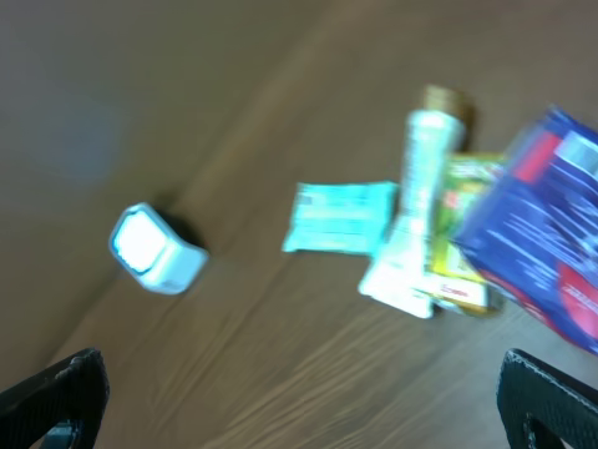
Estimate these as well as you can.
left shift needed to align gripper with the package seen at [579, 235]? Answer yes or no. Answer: no
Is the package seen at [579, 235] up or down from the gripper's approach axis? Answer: The gripper should go down.
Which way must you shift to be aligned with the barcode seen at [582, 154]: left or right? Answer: The answer is right.
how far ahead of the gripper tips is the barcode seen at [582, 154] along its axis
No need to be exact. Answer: 19 centimeters or so.
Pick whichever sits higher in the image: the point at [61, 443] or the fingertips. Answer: In the image, the fingertips appear higher than the point at [61, 443].
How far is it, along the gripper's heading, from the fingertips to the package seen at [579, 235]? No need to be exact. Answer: Approx. 16 centimeters.
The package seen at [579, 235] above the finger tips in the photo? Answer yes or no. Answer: Yes.
